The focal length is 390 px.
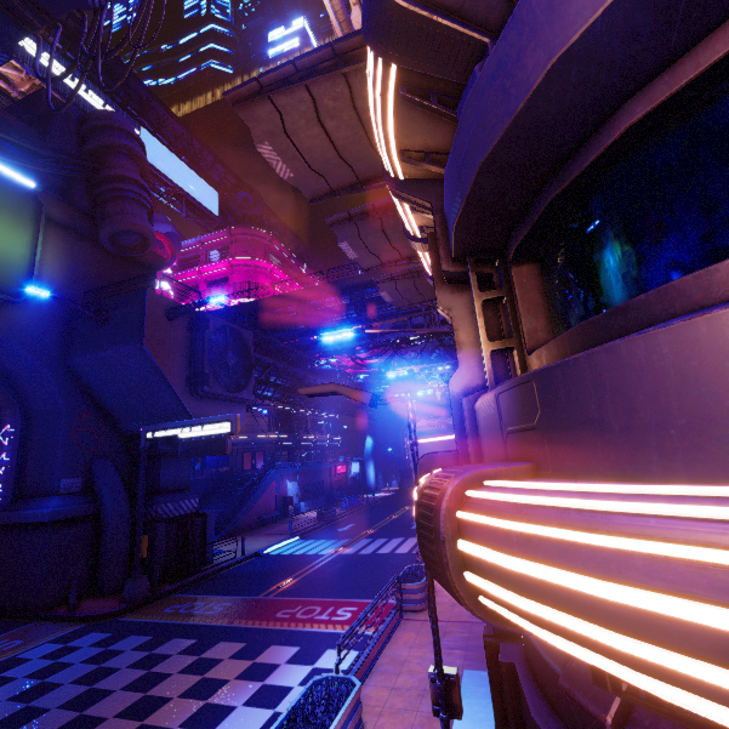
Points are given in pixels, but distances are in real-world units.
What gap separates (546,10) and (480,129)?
77cm

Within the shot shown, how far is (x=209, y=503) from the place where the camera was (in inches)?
1418

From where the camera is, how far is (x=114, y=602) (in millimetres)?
16536

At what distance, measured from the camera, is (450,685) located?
5.07 meters

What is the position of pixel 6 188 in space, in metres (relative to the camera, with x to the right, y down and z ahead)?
(-15.64, -7.71, 16.98)

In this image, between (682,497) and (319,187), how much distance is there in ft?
38.1

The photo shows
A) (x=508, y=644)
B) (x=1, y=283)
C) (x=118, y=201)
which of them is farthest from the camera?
(x=118, y=201)

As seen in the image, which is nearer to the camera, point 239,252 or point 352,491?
point 239,252

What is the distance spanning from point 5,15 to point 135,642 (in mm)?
17620

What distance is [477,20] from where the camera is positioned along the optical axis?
3.33 m

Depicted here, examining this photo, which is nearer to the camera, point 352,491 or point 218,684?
point 218,684

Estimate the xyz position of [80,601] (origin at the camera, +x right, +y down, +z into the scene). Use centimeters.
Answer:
(-1230, 1025, 1714)

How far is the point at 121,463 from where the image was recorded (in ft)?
68.4

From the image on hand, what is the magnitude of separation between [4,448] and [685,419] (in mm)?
26449

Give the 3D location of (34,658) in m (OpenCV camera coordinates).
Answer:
(-10.26, 9.12, 12.33)

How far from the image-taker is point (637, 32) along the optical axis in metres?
2.02

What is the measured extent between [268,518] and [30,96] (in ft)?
113

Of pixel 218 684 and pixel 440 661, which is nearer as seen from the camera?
pixel 440 661

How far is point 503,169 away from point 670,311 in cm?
161

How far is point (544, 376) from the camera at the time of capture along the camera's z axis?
2.37 m

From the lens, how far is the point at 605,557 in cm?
138

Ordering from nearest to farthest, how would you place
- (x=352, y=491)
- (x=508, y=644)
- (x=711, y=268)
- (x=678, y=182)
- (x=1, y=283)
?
1. (x=711, y=268)
2. (x=678, y=182)
3. (x=508, y=644)
4. (x=1, y=283)
5. (x=352, y=491)

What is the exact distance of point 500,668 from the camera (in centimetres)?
361
